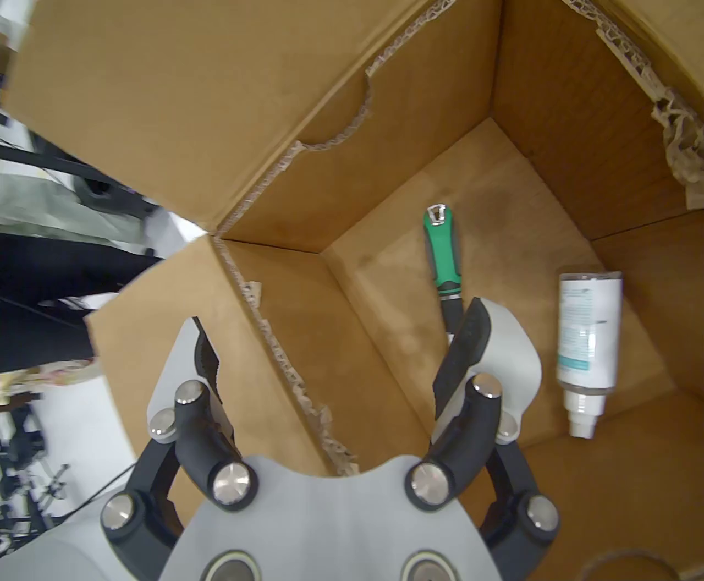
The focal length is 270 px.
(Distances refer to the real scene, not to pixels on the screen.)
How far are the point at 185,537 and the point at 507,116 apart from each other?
1.008 ft

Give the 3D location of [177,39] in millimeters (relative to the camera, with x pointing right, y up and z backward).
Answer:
(-76, 115, -110)

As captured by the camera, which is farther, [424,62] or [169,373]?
[424,62]

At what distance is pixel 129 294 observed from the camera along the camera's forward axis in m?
0.20

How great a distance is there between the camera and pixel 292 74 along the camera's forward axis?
0.437 ft

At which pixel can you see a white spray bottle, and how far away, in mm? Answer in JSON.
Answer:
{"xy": [586, 336], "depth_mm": 192}

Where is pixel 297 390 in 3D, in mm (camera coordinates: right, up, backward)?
(-31, -65, -174)

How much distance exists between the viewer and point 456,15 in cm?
13.0

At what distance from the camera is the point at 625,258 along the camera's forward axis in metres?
0.18

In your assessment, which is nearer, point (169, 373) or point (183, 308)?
point (169, 373)

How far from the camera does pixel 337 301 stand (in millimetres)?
293

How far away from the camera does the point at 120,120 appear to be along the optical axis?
0.414 feet

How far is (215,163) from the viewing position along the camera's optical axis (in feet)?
0.51

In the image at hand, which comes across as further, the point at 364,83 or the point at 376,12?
the point at 364,83

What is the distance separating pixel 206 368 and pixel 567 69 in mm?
219

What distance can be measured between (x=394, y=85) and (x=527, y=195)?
0.541 ft

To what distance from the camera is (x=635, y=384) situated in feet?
0.68

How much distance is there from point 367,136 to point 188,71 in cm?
11.1
